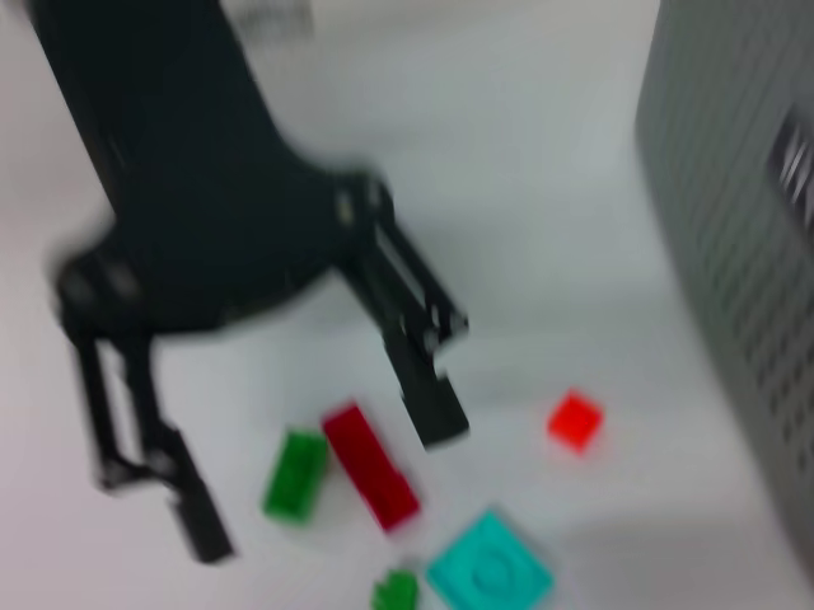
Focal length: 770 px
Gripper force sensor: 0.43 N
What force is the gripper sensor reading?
0.43 N
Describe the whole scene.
A black two-fingered gripper reaches over a white surface with several small colourful objects on it, including a dark red block, a bright red cube, a green block and a teal square piece with a round mark. Another small green object sits at the bottom edge. A grey item with rows of small holes takes up the right side, and the picture is somewhat blurry.
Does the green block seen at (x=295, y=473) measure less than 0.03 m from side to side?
Yes.
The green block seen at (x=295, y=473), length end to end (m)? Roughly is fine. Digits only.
0.03
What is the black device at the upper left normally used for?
It is used for grasping and moving objects.
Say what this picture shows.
It shows a black robot gripper above a white surface with small red, green and teal objects, next to a grey perforated item.
